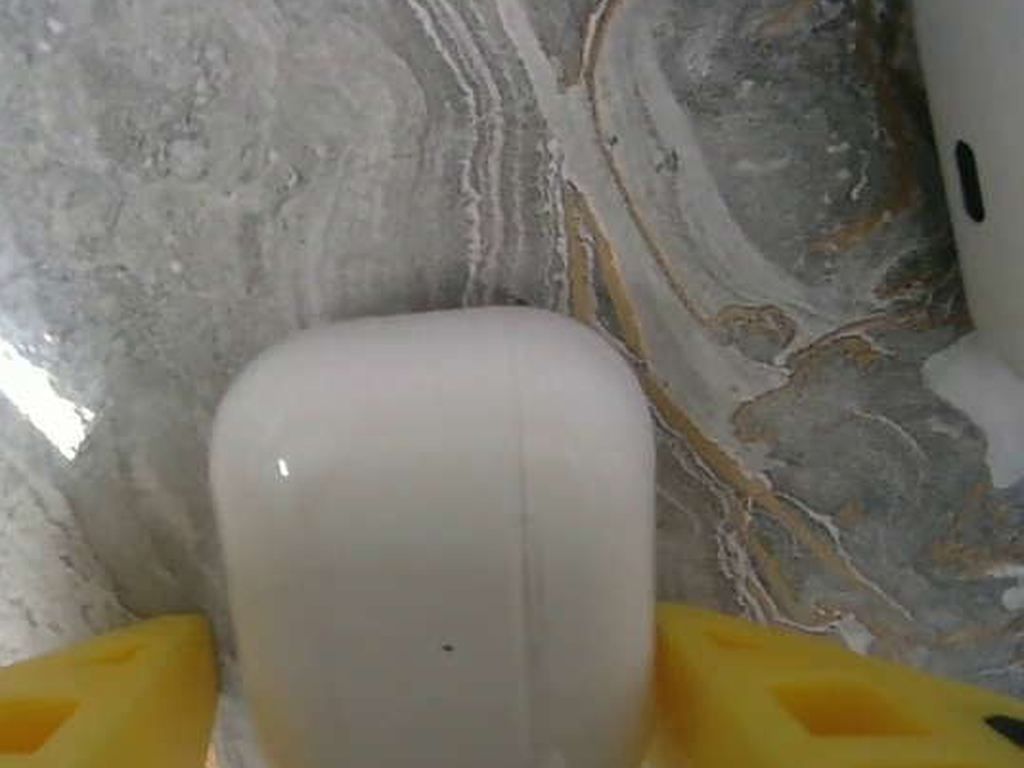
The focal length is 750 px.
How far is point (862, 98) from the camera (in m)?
0.08
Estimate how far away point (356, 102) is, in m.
0.08
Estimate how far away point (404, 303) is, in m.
0.08
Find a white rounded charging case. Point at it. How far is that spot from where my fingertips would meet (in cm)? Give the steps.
Where the fingertips would meet: at (422, 644), depth ~ 9.3 cm
White rounded charging case: at (435, 479), depth ~ 6.8 cm
Ahead = object depth - fingertip depth = 6.8 - 9.3 = -2.5 cm
Right of the fingertips ~ 0.1 cm
Down from the fingertips ~ -2.5 cm
Total distance = sqrt(ahead**2 + right**2 + down**2) = sqrt((-2.5)**2 + 0.1**2 + (-2.5)**2) = 3.5 cm
